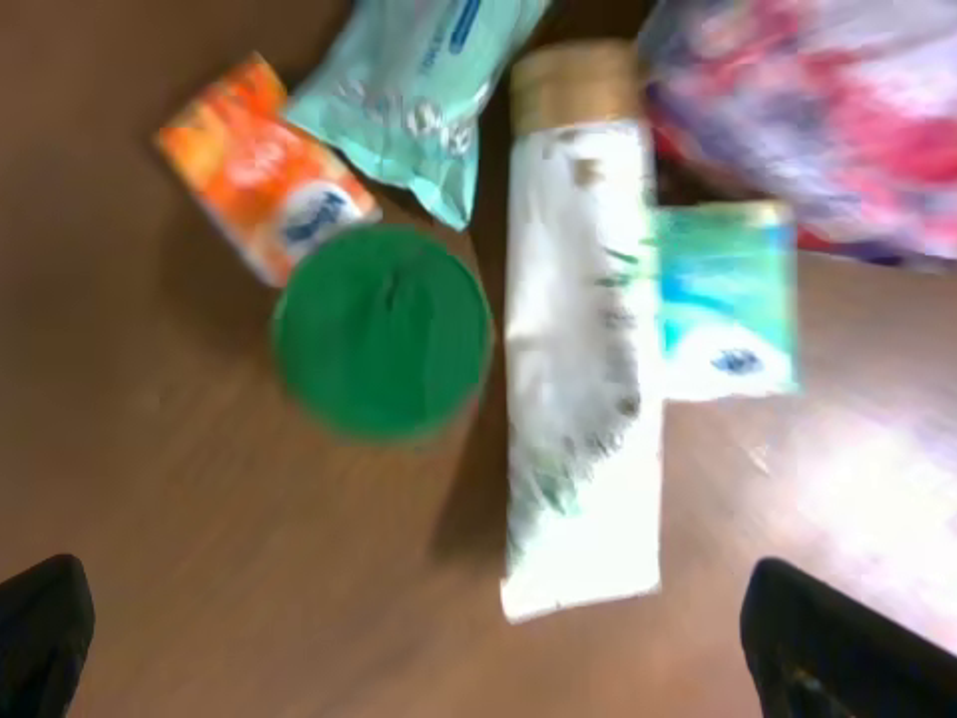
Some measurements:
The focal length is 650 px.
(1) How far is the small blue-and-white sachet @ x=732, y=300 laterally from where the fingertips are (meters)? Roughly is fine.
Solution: It comes to 0.13 meters to the right.
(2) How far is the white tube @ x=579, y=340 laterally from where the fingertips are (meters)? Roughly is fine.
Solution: It comes to 0.07 meters to the right.
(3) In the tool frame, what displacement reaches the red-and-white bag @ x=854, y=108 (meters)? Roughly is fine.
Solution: You'd move 0.15 meters to the right, 0.06 meters up and 0.17 meters forward.
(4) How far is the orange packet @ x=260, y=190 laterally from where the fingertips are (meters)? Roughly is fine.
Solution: It comes to 0.06 meters to the left.
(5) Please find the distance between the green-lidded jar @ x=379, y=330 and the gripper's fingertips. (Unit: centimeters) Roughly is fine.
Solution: About 12 centimeters from the green-lidded jar @ x=379, y=330.
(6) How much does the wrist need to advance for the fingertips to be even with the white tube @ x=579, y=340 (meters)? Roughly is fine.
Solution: Approximately 0.17 meters.
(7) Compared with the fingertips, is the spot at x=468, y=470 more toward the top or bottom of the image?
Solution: The spot at x=468, y=470 is nearer the top of the image than the fingertips.
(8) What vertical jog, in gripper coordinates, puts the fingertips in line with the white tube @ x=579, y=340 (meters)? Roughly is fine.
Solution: The up/down offset of the white tube @ x=579, y=340 from the tool axis, in the gripper frame, is 0.03 meters down.
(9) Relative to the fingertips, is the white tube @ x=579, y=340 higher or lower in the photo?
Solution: In the photo, the white tube @ x=579, y=340 appears higher than the fingertips.
